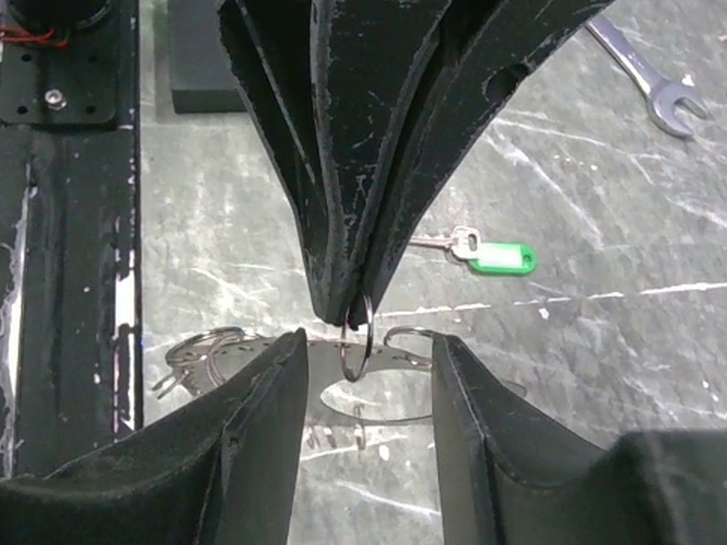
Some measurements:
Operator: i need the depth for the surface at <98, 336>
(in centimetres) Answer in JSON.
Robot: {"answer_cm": 38.3}
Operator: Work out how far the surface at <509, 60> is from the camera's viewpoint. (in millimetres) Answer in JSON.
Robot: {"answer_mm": 108}
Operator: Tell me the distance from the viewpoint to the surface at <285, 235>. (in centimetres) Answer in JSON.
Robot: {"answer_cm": 42.4}
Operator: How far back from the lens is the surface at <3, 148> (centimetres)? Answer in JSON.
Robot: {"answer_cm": 41.3}
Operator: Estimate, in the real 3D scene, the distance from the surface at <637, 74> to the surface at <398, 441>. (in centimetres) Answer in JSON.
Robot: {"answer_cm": 35.5}
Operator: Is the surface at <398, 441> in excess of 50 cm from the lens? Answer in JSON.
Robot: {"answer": false}
